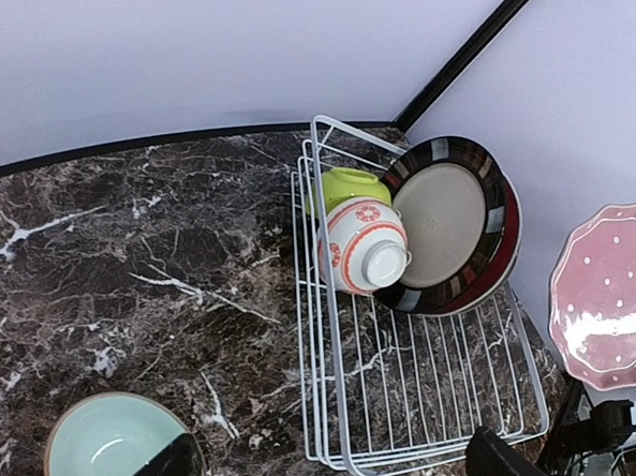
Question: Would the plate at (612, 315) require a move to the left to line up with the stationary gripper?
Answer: Yes.

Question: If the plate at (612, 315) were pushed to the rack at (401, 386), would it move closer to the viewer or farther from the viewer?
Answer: farther

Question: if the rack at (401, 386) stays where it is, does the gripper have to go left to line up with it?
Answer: No.

